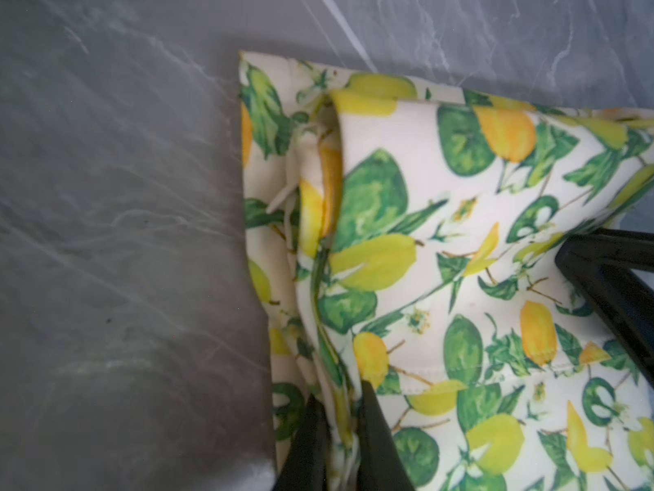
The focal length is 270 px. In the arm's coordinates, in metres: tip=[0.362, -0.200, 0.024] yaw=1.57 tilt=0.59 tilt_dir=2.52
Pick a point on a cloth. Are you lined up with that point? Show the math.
Cloth: pixel (419, 190)
Where the gripper would land: (335, 384)
Error right in the picture ~ 0.008 m
Error up in the picture ~ 0.063 m
Picture right, in the arm's axes = (cos(yaw), sin(yaw)) = (cos(1.57), sin(1.57)) = (0.001, 1.000)
Picture up, in the arm's axes = (-sin(yaw), cos(yaw)) = (-1.000, 0.001)
Move = error right * picture right + error up * picture up = 0.008 * (0.001, 1.000) + 0.063 * (-1.000, 0.001) = (-0.063, 0.008) m
Target = tip + move = (0.362, -0.200) + (-0.063, 0.008) = (0.299, -0.192) m
Length of the move = sqrt((-0.063)**2 + 0.008**2) = 0.064 m
Lined up (within 0.02 m)? 0.064 >= 0.02, so no
